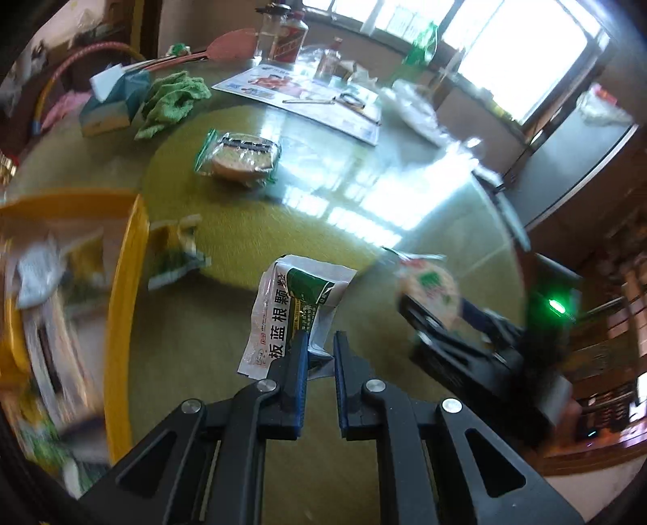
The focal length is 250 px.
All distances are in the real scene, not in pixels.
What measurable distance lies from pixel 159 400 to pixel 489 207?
671 millimetres

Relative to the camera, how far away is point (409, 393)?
0.760ft

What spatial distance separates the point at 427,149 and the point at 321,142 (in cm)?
28.4

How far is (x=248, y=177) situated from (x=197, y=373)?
7.72 inches

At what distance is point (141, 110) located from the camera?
9.56 inches

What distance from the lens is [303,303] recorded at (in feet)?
0.407

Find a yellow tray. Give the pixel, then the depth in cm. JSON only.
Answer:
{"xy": [121, 307], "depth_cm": 12.7}

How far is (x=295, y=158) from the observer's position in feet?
0.974

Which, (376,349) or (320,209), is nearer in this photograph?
(376,349)

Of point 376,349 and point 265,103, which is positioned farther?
point 265,103

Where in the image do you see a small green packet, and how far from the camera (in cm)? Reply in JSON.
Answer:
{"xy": [176, 250], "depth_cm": 16.5}

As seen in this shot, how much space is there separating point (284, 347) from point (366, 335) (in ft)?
0.467

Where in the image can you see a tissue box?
(108,107)

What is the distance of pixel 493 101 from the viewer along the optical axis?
928 mm

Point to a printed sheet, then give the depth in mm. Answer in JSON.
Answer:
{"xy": [299, 95], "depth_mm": 389}

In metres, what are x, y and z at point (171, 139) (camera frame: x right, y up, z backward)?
(-0.195, 0.176, -0.249)

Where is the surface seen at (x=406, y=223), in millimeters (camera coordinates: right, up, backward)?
(119, 68, -325)

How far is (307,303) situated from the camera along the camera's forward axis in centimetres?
12.4

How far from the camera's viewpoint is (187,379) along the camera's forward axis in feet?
0.567

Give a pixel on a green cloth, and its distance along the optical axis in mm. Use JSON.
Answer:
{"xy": [169, 101], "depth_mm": 231}

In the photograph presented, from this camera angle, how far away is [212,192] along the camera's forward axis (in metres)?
0.238
